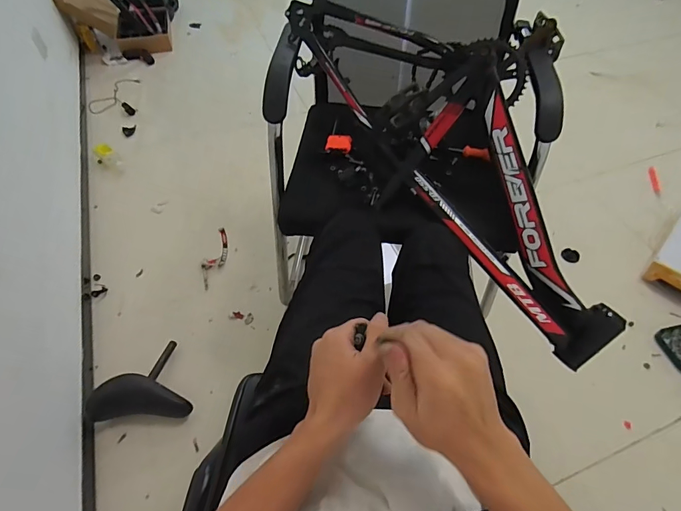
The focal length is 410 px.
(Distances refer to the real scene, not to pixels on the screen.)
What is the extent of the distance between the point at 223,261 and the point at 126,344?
1.176ft

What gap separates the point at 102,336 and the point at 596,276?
1.45m

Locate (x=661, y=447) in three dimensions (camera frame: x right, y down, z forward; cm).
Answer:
(75.6, 45.2, 96.0)

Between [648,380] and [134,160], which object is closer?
[648,380]

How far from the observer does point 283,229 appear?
32.89 inches

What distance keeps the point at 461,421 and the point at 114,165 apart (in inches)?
64.87

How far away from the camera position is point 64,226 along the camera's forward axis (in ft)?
4.03

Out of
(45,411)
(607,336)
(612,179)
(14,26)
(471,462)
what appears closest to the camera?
(471,462)

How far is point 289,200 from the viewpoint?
2.742 ft

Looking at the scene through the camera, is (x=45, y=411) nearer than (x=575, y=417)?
Yes

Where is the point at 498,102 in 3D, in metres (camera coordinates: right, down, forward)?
(0.284, -0.275, 0.733)

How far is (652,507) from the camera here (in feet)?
2.93

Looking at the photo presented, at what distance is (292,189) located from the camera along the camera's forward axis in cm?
84.6

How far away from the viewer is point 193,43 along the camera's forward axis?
7.107 feet

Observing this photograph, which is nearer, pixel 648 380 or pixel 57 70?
pixel 648 380

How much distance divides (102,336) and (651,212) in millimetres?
1782

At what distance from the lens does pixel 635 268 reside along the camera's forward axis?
1245mm

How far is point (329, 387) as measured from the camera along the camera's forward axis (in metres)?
0.37

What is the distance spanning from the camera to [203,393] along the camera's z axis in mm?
1026

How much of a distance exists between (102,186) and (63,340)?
0.74 meters

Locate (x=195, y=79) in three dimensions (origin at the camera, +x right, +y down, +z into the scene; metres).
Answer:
(-0.679, -0.820, 1.901)

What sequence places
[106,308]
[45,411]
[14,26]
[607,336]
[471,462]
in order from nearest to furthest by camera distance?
[471,462], [607,336], [45,411], [106,308], [14,26]

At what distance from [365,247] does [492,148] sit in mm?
319
